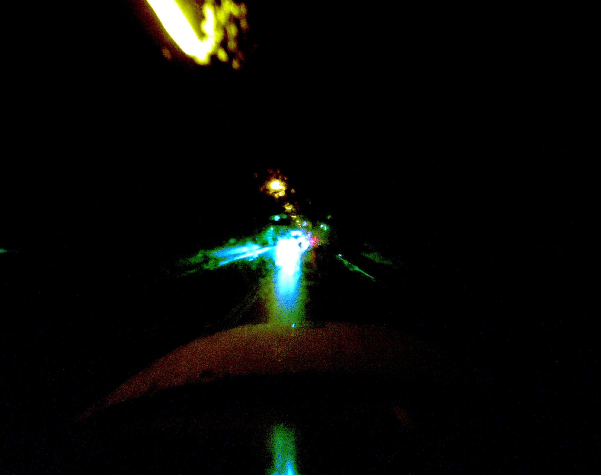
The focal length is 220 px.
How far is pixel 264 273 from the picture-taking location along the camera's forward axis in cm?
893

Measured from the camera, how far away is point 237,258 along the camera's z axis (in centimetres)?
1622

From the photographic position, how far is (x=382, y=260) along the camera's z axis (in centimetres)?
1035

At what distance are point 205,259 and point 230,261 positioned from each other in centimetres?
155

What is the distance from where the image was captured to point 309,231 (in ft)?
85.9

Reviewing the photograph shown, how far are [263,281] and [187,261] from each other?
682 centimetres

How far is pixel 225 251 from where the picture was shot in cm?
1830

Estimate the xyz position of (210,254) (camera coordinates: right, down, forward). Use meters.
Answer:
(-6.46, 1.26, 15.46)

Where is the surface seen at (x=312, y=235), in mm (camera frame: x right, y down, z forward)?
(926, -61, 26088)

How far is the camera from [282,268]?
10876 millimetres

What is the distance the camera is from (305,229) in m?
26.1

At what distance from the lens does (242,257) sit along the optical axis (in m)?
17.6

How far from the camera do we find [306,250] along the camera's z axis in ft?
85.6

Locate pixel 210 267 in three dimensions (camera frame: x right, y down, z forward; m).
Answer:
(-4.94, 1.62, 11.75)
